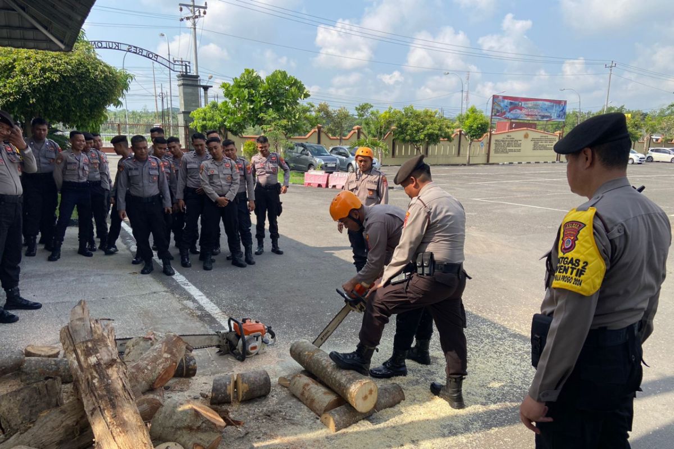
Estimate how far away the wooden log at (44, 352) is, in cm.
344.5
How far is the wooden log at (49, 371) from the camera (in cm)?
325.2
